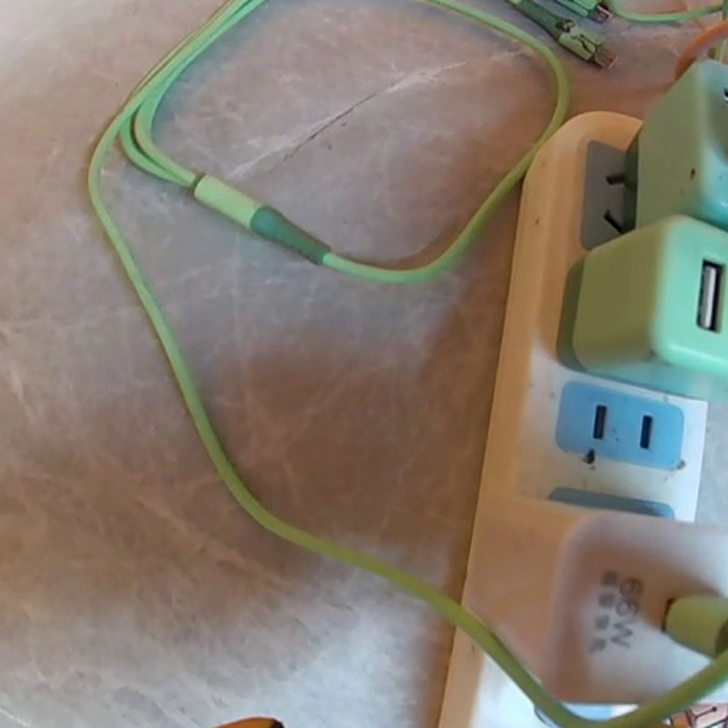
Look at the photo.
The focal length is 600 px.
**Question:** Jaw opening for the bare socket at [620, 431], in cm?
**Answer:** 1.6 centimeters

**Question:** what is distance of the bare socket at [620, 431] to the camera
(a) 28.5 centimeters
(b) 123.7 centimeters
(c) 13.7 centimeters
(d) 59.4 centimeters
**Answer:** (c)

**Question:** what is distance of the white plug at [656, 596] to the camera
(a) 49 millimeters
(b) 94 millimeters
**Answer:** (b)

